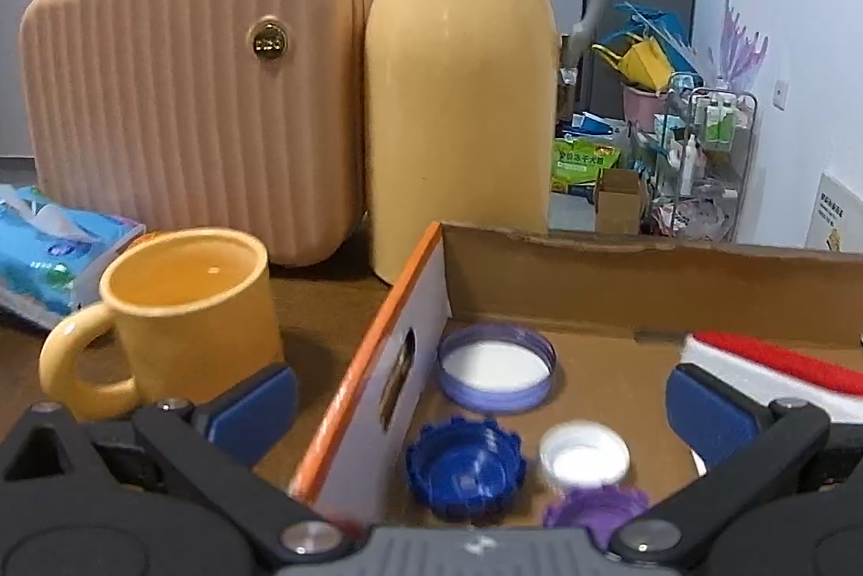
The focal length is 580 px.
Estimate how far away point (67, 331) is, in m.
0.230
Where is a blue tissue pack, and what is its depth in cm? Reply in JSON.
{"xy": [36, 257], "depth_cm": 30.6}
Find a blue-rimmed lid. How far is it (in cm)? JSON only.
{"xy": [493, 366], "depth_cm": 33.4}
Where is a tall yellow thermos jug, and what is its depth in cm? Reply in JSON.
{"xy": [463, 43], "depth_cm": 35.6}
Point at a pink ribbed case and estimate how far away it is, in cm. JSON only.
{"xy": [157, 113], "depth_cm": 37.7}
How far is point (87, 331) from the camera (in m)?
0.236
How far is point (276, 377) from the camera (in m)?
0.126
